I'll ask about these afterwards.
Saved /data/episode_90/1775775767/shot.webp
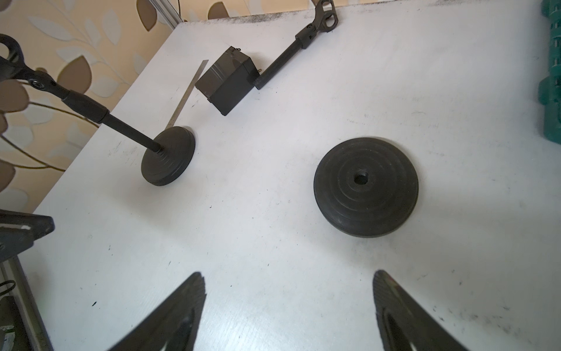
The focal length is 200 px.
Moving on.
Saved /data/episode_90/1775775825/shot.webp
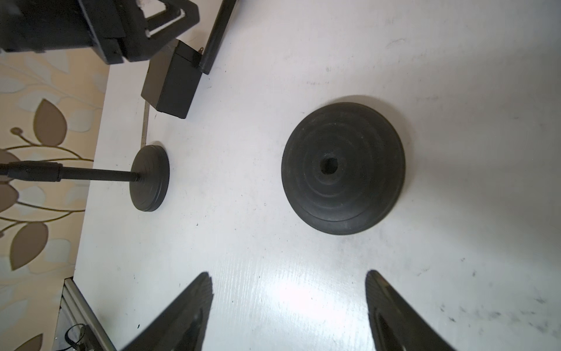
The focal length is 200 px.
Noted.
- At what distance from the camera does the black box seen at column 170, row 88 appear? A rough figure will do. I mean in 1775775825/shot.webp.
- Depth: 0.29 m.
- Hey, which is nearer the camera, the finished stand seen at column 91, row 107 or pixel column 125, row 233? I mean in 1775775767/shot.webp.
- The finished stand seen at column 91, row 107.
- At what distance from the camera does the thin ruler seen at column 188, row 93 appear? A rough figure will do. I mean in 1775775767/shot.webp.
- Roughly 0.45 m from the viewpoint.
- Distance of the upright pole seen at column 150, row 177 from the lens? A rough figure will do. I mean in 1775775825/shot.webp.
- The upright pole seen at column 150, row 177 sits about 0.34 m away.
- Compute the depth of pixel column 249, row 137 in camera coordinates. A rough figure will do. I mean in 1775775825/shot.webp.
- Depth: 0.25 m.
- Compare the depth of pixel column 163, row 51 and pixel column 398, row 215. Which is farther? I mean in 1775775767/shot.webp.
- I think pixel column 163, row 51.
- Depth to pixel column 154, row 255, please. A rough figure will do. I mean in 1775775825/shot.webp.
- I'd estimate 0.34 m.
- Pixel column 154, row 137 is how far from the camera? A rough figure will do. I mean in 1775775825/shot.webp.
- It's about 0.38 m away.
